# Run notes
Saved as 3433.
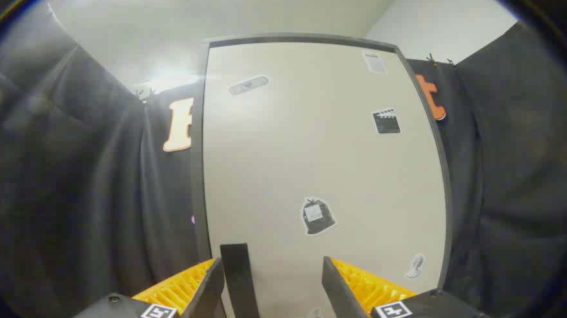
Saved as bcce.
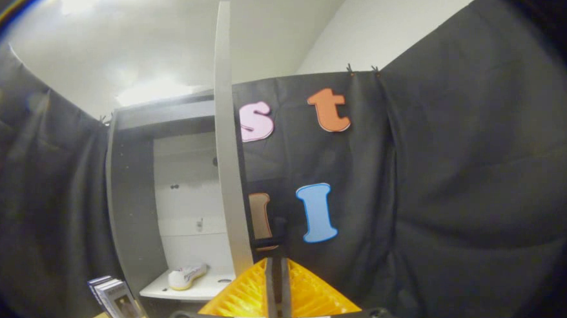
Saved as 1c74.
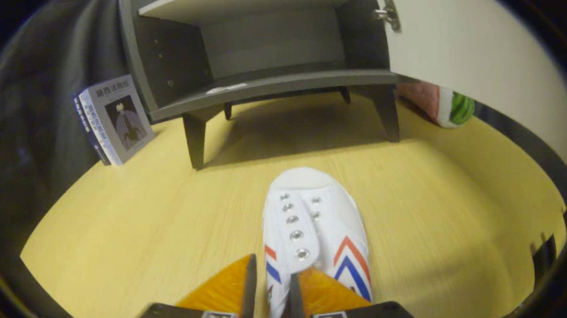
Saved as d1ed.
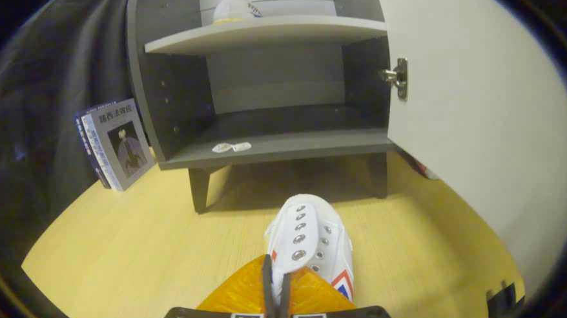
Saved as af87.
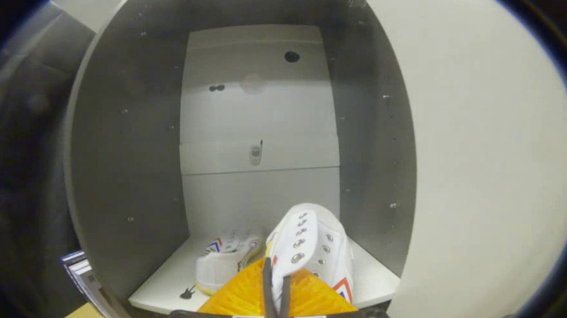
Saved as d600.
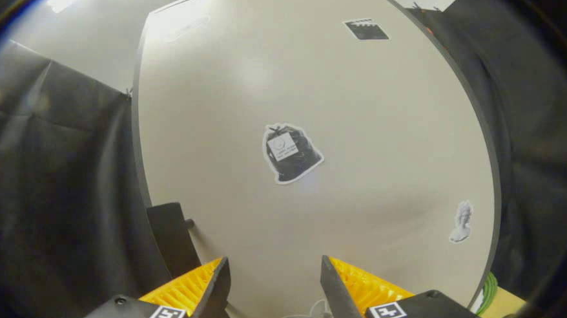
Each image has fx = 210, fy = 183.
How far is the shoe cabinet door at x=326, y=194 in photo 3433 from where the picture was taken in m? 0.225
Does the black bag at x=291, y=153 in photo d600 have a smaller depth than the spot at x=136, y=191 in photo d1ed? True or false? True.
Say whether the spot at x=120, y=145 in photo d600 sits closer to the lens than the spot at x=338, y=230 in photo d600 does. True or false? False.
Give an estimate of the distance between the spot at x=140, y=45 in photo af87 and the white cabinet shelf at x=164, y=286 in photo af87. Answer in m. 0.396
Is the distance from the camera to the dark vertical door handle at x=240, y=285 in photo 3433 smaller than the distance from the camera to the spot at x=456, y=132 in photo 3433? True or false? True.
